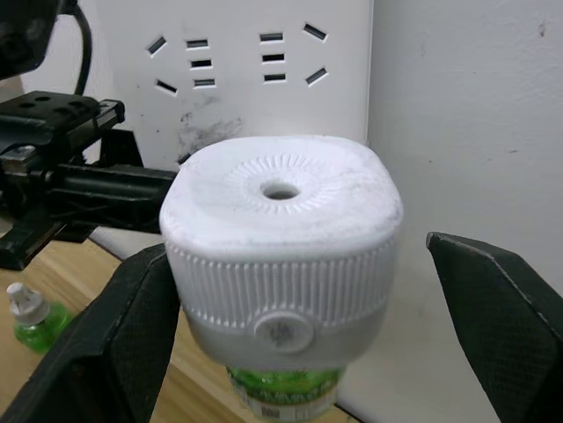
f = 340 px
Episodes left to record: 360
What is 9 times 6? It is 54.
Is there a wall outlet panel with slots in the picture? Yes, there is a white panel with outlet slots at the top.
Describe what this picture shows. A white ribbed device with a green bottle beneath it is near a white outlet panel, with black gripper fingers on both sides and a small green bottle on a wooden surface at the left.
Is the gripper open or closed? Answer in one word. Open
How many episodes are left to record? There are 360 episodes left to record.
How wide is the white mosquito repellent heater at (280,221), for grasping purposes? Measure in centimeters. roughly 4.9 cm
